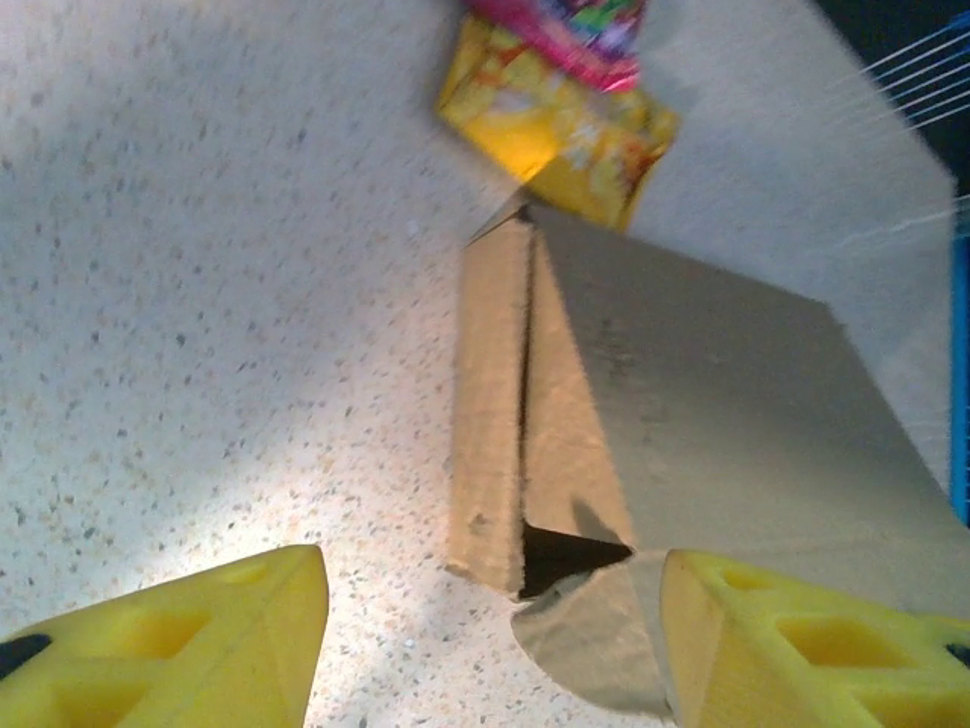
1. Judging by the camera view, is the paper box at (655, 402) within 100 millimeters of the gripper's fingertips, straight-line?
no
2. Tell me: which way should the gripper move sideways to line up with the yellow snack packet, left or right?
right
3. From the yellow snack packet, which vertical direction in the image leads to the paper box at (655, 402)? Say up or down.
down
